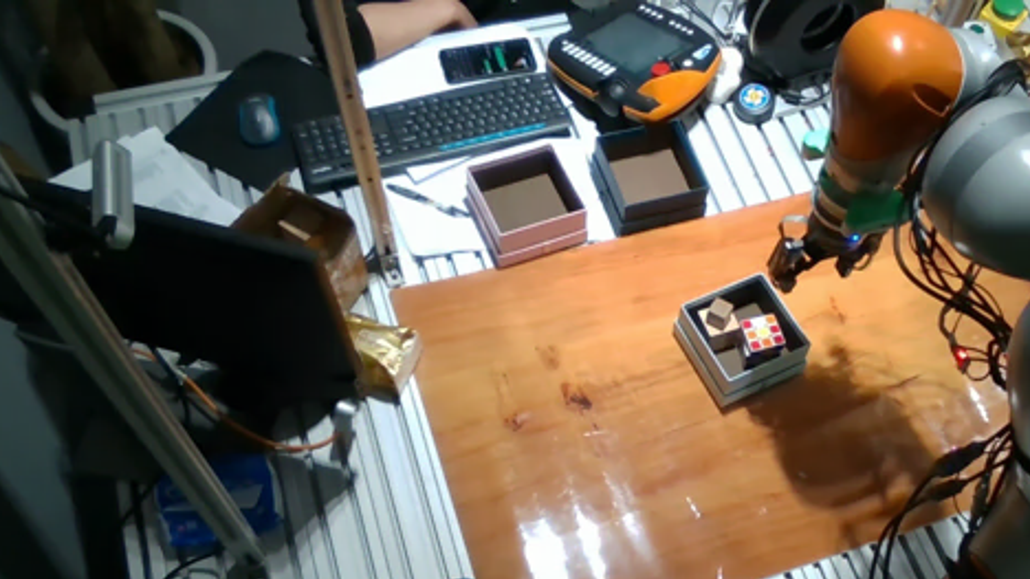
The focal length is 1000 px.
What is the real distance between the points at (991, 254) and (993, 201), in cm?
4.7
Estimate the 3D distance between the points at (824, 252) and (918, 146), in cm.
24.8
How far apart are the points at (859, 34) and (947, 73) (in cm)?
9.3
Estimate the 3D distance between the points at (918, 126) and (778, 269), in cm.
31.4
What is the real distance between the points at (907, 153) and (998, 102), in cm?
15.9
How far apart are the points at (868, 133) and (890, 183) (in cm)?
9.8
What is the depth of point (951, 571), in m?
0.966
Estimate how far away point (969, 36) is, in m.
1.005
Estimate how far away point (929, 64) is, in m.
0.946
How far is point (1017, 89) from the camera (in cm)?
94.3
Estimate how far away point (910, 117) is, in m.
0.975
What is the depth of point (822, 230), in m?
1.202
